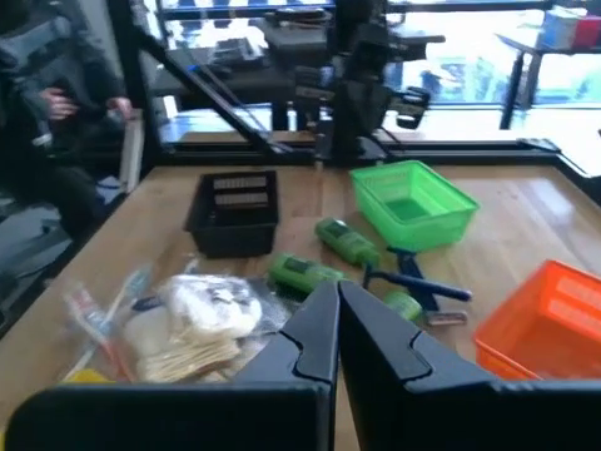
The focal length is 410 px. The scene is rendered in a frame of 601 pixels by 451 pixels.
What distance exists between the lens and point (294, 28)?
1.207 metres

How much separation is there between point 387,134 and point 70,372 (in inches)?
23.42

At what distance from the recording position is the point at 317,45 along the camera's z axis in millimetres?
1031

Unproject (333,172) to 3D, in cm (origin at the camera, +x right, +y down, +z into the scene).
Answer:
(5.8, -9.2, 70.0)

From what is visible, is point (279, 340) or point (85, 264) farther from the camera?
point (85, 264)

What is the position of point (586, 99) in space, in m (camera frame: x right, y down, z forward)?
(2.373, -1.043, 3.294)

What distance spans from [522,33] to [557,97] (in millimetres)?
1268

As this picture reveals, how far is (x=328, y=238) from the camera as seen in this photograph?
50.3 centimetres

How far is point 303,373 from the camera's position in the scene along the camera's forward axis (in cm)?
5.9

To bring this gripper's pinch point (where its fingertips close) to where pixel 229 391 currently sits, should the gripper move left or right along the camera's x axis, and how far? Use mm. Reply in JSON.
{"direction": "left", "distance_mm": 17}

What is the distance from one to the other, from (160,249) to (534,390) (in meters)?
0.522

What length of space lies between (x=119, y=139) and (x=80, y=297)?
47.9cm

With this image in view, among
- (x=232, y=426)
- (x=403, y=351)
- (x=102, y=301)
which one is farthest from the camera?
(x=102, y=301)

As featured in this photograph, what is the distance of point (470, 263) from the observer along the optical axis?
478mm

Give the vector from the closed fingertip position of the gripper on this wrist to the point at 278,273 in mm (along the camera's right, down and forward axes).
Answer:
(-34, 33, 319)

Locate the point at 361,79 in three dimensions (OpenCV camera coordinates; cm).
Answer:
(7.8, -18.7, 51.5)

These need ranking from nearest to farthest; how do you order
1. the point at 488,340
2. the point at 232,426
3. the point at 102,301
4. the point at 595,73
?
the point at 232,426 → the point at 488,340 → the point at 102,301 → the point at 595,73

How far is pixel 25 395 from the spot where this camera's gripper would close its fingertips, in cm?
35.9

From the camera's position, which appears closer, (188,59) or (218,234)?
(218,234)

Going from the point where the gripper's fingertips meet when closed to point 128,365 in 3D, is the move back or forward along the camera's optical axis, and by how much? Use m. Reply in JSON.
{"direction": "forward", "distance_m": 0.230}

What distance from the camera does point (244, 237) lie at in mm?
478

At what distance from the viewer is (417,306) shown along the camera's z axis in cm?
39.3

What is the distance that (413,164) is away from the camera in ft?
1.967

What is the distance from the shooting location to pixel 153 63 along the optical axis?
0.671 meters

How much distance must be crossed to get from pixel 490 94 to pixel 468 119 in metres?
0.341

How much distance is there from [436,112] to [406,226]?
10.709 ft

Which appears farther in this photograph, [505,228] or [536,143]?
[536,143]
